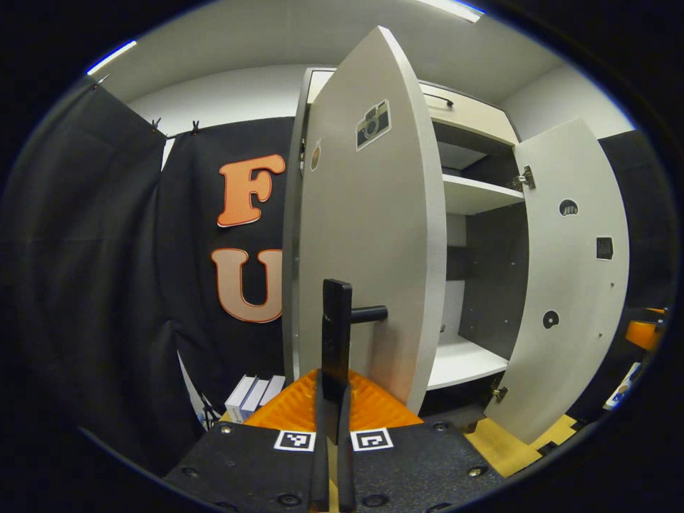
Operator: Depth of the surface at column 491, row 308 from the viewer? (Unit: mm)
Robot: 515 millimeters
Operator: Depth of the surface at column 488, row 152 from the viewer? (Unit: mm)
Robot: 445 millimeters
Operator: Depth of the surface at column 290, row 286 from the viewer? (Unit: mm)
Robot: 314 millimeters
